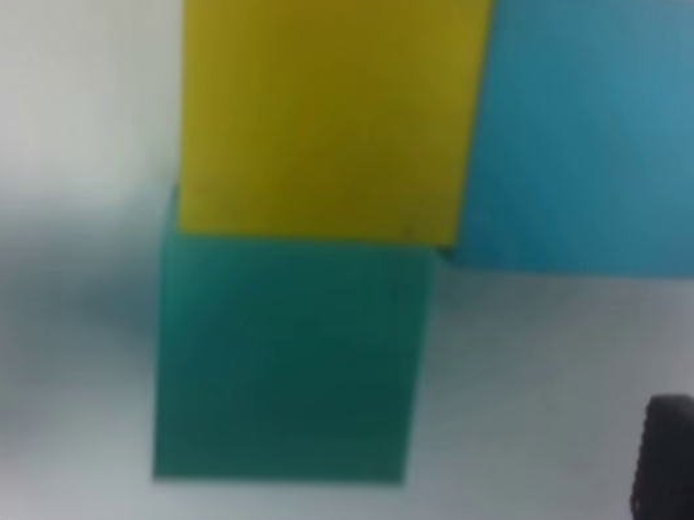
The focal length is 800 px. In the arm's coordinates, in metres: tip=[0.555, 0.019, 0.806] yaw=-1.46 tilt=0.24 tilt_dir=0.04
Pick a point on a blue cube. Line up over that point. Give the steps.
Blue cube: at (581, 123)
Spot straight below the gripper: (288, 428)
Offset right in the image: about 0.042 m
Offset up in the image: about 0.047 m
Image right, in the arm's axes = (cos(yaw), sin(yaw)) = (cos(-1.46), sin(-1.46)) = (0.111, -0.994)
Image up, in the arm's axes = (-sin(yaw), cos(yaw)) = (0.994, 0.111)
Move = offset right * image right + offset up * image up = 0.042 * (0.111, -0.994) + 0.047 * (0.994, 0.111) = (0.051, -0.037) m
Target = tip + move = (0.555, 0.019) + (0.051, -0.037) = (0.606, -0.018) m
Distance to move = sqrt(0.051^2 + (-0.037)^2) = 0.063 m
Lined up before the move (within 0.02 m)? 0.063 >= 0.02, so no
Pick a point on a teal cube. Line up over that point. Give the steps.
Teal cube: at (292, 354)
Spot straight below the gripper: (288, 428)
Offset right in the image: about 0.000 m
Offset up in the image: about 0.012 m
Image right, in the arm's axes = (cos(yaw), sin(yaw)) = (cos(-1.46), sin(-1.46)) = (0.111, -0.994)
Image up, in the arm's axes = (-sin(yaw), cos(yaw)) = (0.994, 0.111)
Move = offset right * image right + offset up * image up = 0.000 * (0.111, -0.994) + 0.012 * (0.994, 0.111) = (0.012, 0.001) m
Target = tip + move = (0.555, 0.019) + (0.012, 0.001) = (0.567, 0.020) m
Distance to move = sqrt(0.012^2 + 0.001^2) = 0.012 m
Lined up before the move (within 0.02 m)? 0.012 < 0.02, so yes
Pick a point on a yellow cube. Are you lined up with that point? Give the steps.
Yellow cube: at (331, 85)
Spot straight below the gripper: (288, 428)
Offset right in the image: about 0.005 m
Offset up in the image: about 0.052 m
Image right, in the arm's axes = (cos(yaw), sin(yaw)) = (cos(-1.46), sin(-1.46)) = (0.111, -0.994)
Image up, in the arm's axes = (-sin(yaw), cos(yaw)) = (0.994, 0.111)
Move = offset right * image right + offset up * image up = 0.005 * (0.111, -0.994) + 0.052 * (0.994, 0.111) = (0.052, 0.001) m
Target = tip + move = (0.555, 0.019) + (0.052, 0.001) = (0.607, 0.020) m
Distance to move = sqrt(0.052^2 + 0.001^2) = 0.052 m
Lined up (within 0.02 m)? 0.052 >= 0.02, so no
